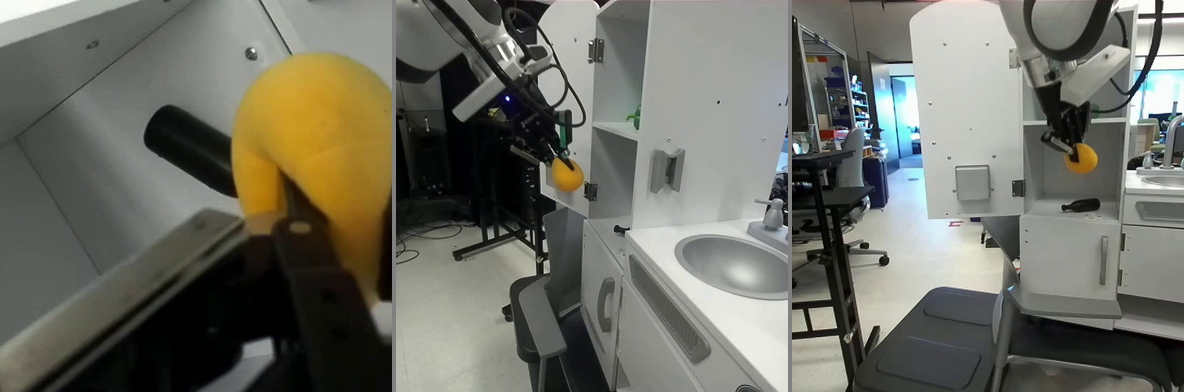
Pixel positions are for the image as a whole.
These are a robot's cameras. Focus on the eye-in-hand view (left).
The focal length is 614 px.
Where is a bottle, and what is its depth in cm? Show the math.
Position in the image: (191, 148)
Endpoints: (184, 171), (212, 126)
Size in pixels = √((212 − 184)² + (171 − 126)²) = 53 px
True size ≈ 3.4 cm
Depth = focal length × true size ÷ size in pixels = 614 × 3.4 ÷ 53 = 39.4 cm
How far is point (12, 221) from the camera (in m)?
0.488
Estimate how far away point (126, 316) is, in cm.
10.0
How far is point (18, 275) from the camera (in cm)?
47.6
